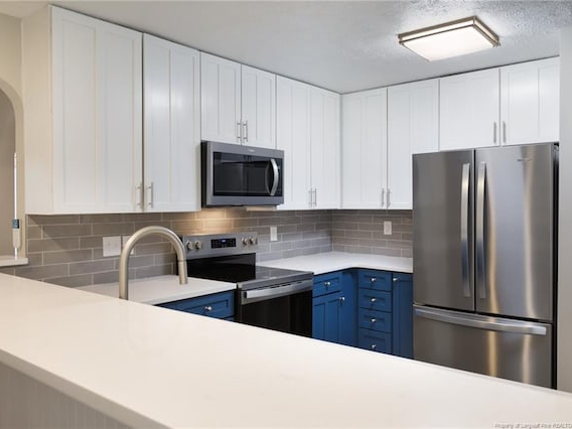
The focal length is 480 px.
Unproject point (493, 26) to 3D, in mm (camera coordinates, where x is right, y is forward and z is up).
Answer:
(1126, 2614, 1017)

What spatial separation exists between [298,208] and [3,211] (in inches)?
84.0

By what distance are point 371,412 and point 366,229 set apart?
3.92 metres

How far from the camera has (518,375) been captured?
110 inches

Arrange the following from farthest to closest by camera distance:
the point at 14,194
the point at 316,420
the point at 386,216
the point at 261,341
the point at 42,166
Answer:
the point at 386,216
the point at 14,194
the point at 42,166
the point at 261,341
the point at 316,420

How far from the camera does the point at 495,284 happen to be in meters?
2.87

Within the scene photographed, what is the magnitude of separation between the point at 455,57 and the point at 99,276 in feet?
8.77

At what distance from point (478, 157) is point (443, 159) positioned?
0.23 m

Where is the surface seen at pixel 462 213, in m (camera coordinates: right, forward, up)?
(1.09, 2.97, 0.00)

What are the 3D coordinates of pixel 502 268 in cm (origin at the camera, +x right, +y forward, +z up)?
(127, 284, -32)

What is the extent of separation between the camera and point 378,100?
13.3 feet

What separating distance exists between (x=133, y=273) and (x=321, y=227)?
2126mm

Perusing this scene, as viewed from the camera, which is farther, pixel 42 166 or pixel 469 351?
pixel 469 351

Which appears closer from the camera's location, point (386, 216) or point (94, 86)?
point (94, 86)

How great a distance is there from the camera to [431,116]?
3.75 metres

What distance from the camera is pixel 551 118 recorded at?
3.17 metres

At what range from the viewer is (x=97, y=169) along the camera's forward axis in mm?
2503

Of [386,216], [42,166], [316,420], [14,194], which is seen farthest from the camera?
[386,216]

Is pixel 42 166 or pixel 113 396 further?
pixel 42 166

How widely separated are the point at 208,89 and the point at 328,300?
5.71ft

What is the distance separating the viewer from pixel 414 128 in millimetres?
3851

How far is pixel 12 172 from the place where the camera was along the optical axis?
120 inches

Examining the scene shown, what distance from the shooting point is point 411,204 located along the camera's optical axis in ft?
12.8
